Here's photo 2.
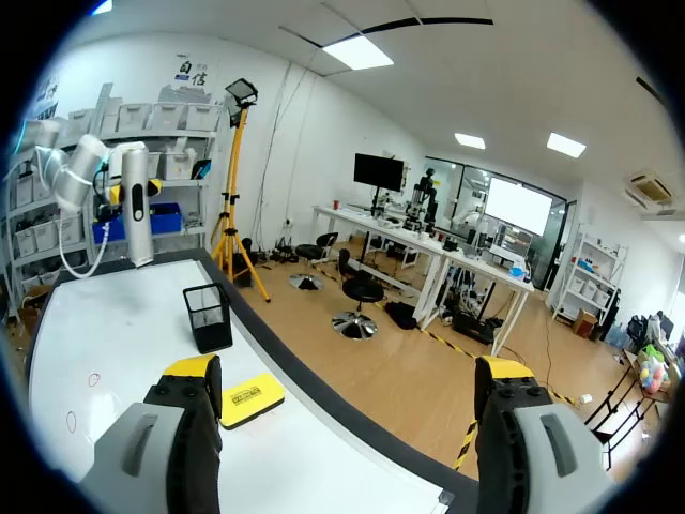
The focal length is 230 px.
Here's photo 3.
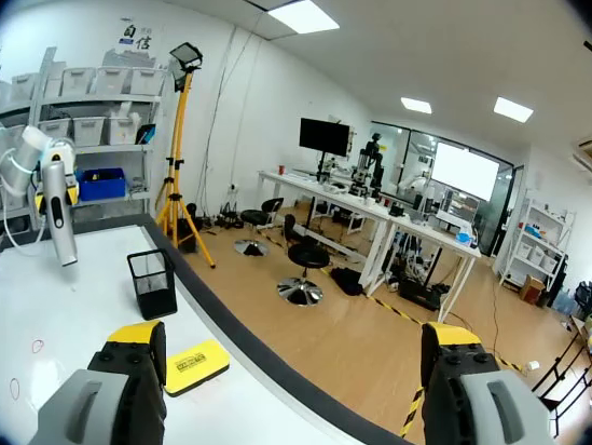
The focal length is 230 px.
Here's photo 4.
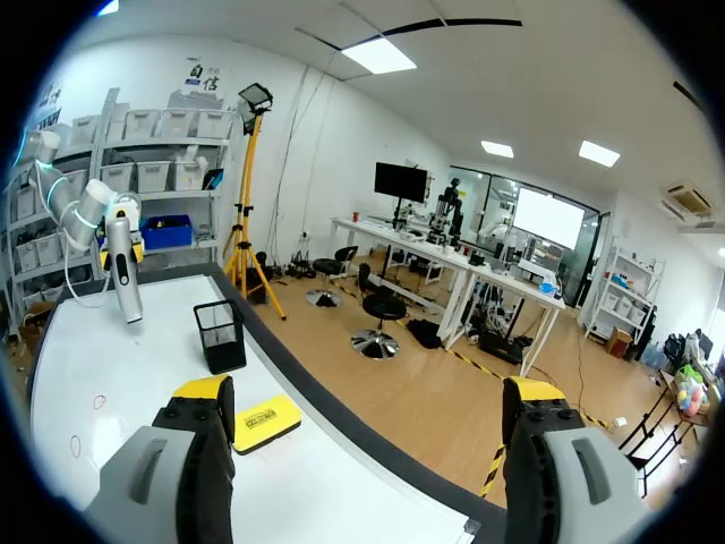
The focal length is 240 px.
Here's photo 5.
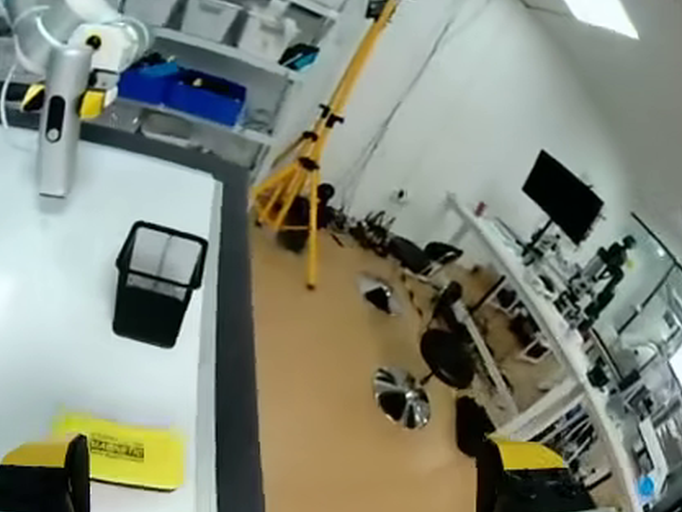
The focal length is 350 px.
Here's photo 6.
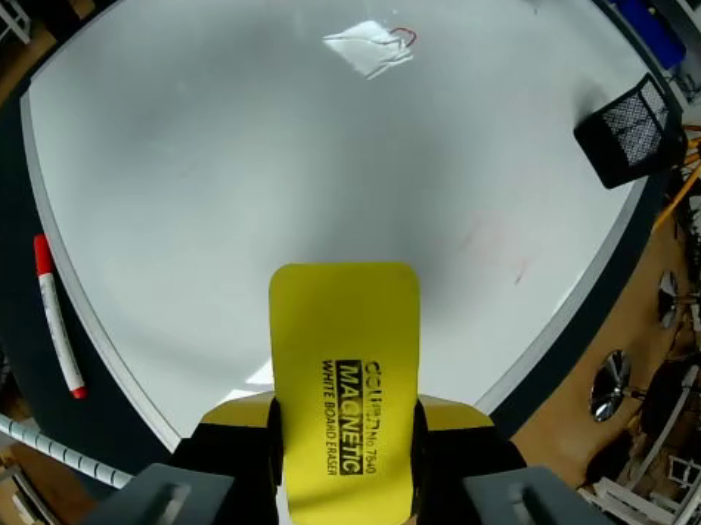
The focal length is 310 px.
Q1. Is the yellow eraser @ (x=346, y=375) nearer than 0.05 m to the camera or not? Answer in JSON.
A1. {"value": false}

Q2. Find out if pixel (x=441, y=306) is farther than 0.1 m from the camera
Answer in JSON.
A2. {"value": true}

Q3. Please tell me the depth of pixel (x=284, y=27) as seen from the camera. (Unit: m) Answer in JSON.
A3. {"value_m": 0.21}

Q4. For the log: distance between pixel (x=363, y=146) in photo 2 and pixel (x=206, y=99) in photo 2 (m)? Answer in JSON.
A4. {"value_m": 2.70}

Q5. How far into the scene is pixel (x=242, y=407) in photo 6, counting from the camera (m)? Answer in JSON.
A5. {"value_m": 0.09}

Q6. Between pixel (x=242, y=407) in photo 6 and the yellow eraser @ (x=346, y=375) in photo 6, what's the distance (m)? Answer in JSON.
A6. {"value_m": 0.04}

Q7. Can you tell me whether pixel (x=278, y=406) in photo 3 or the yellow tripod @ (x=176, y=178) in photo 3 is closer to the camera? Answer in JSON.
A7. {"value": "pixel (x=278, y=406) in photo 3"}

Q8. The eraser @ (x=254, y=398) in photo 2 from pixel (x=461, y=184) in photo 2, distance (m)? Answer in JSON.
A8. {"value_m": 5.92}

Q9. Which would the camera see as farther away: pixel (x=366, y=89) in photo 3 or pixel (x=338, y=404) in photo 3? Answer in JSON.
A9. {"value": "pixel (x=366, y=89) in photo 3"}

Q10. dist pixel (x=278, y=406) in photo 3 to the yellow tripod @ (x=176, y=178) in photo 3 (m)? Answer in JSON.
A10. {"value_m": 1.81}

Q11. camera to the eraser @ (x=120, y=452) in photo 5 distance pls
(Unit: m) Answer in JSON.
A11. {"value_m": 0.19}

